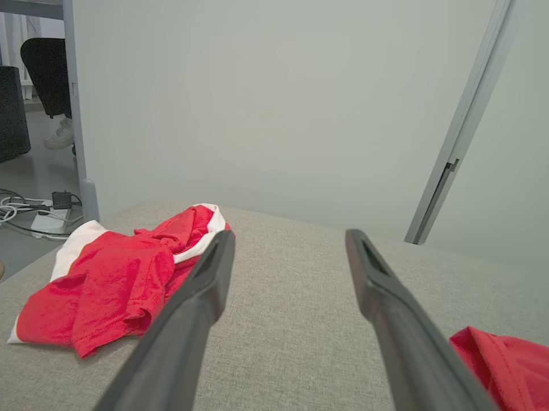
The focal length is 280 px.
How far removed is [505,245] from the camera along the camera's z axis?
0.763 metres

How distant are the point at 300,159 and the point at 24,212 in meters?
1.115

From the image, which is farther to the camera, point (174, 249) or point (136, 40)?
point (136, 40)

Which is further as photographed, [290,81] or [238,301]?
[290,81]

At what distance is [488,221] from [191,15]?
0.951 meters

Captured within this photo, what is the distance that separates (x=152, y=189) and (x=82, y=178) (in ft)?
0.753

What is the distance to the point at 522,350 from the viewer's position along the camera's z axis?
21.9cm

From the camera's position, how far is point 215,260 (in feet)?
0.279

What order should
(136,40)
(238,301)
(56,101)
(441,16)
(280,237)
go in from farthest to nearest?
(56,101)
(136,40)
(441,16)
(280,237)
(238,301)

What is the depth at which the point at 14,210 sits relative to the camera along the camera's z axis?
110.7cm

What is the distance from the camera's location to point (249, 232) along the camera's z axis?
17.65 inches

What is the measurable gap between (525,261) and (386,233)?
43.3 cm

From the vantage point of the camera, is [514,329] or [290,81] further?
[290,81]

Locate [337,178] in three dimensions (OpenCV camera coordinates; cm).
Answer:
(17.4, -7.4, 77.1)

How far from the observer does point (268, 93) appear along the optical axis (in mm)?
723

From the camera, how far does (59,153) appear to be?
1.833m

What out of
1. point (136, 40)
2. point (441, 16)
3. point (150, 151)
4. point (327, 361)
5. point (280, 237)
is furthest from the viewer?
point (150, 151)

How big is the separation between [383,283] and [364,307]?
1.1 cm

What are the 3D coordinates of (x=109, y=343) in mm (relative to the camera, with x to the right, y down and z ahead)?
(-139, 117, 238)

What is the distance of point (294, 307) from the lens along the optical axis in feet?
0.972

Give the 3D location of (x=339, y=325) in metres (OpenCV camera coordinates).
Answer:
(0.067, 0.124, 0.280)

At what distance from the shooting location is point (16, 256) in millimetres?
913

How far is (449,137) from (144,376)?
0.817 meters
